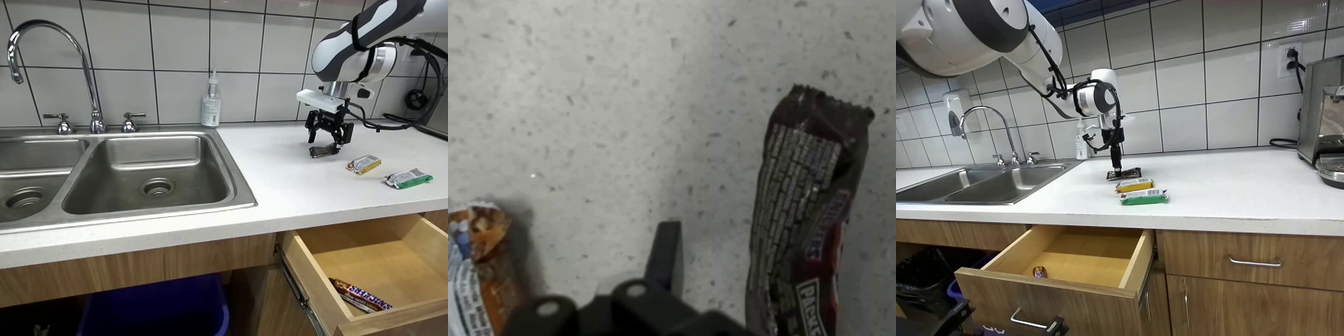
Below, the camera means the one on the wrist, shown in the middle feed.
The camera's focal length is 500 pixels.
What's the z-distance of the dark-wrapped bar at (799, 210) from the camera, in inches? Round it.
5 in.
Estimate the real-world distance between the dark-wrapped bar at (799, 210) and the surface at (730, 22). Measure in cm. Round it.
6 cm.
